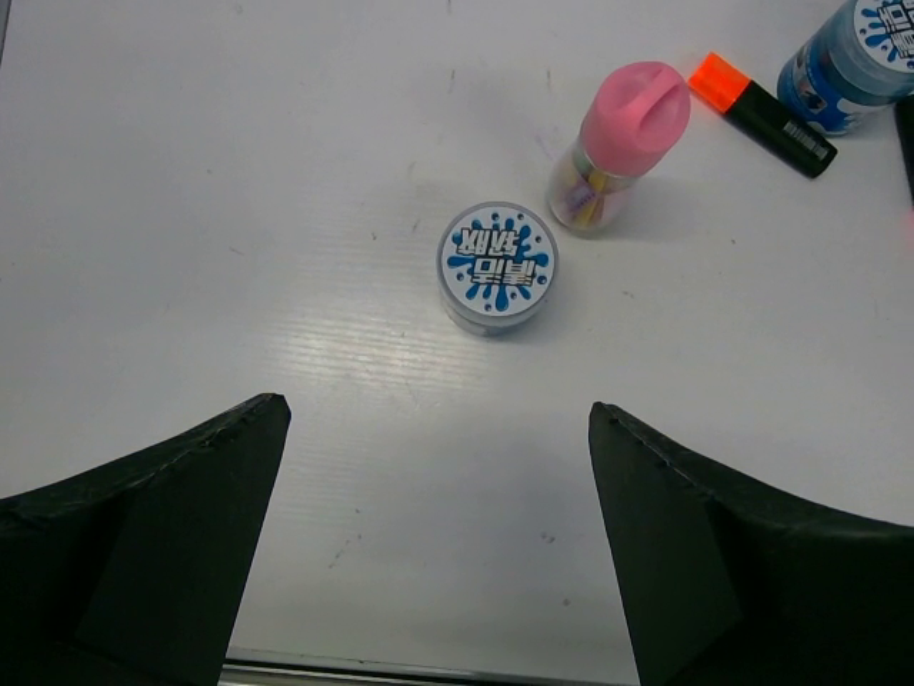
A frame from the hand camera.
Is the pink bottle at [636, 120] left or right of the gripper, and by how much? Right 8.0 cm
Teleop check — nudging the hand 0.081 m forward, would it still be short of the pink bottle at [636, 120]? Yes
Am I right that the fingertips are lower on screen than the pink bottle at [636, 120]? Yes
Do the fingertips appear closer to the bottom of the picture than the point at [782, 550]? No
